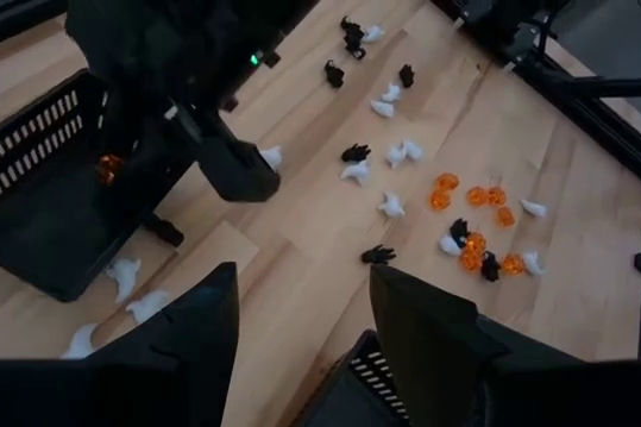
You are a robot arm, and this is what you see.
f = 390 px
If a robot correctly reported which side of the orange rounded decoration at (475, 195) the white ghost at (121, 271) is on, what did it report, left or right?
1. right
2. left
2. left
Switching sharp focus from the white ghost at (121, 271) to the orange rounded decoration at (475, 195), should the focus distance move farther or nearer?
1. farther
2. nearer
1. farther
Which way, leftward or rightward in the camera's view, must the white ghost at (121, 271) be slid to knock into the orange rounded decoration at (475, 195)?
1. rightward
2. leftward
1. rightward
Towing the white ghost at (121, 271) and the orange rounded decoration at (475, 195) away from the lens together, is the orange rounded decoration at (475, 195) the trailing one?
1. no
2. yes
1. no
